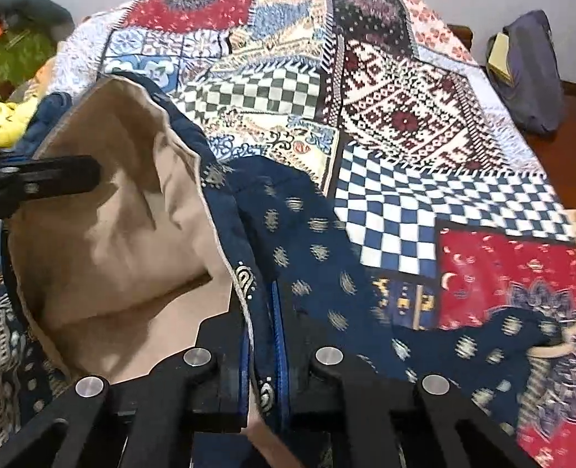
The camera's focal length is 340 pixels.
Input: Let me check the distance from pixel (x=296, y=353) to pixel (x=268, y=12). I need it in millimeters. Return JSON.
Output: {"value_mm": 565}
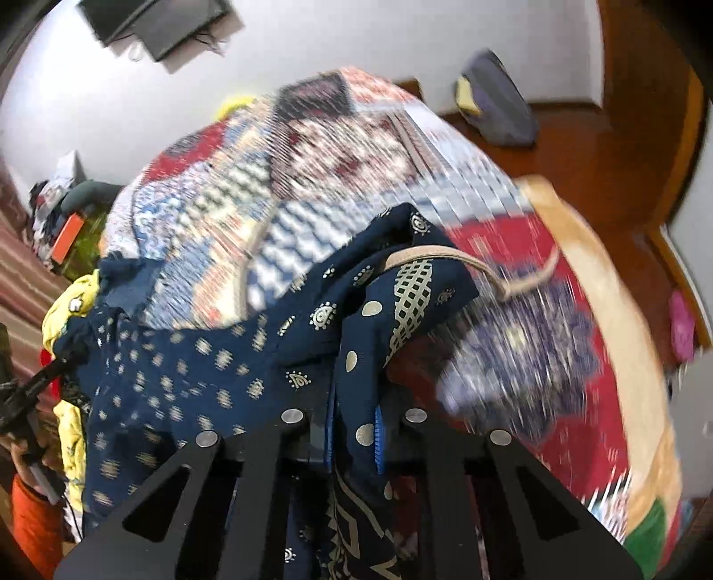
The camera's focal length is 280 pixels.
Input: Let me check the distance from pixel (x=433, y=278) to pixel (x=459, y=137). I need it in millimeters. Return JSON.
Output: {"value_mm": 305}
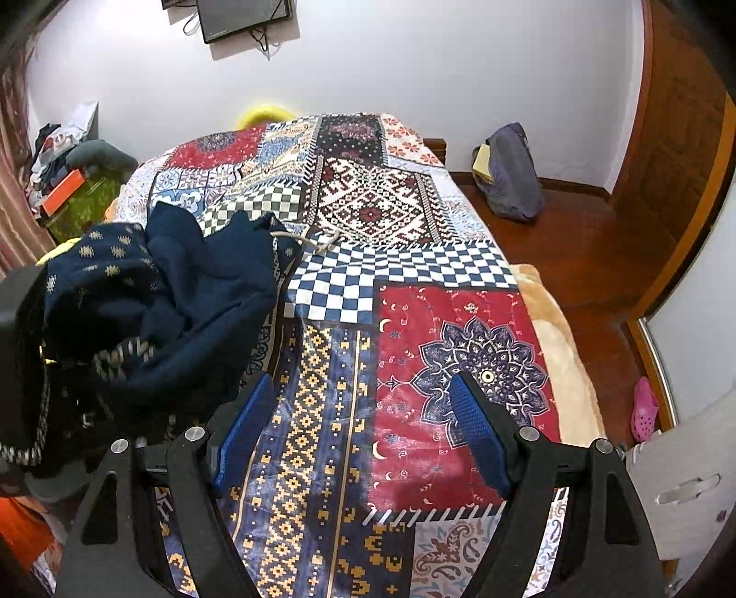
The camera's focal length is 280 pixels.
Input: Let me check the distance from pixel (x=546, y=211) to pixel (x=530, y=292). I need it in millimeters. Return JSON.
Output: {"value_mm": 1313}
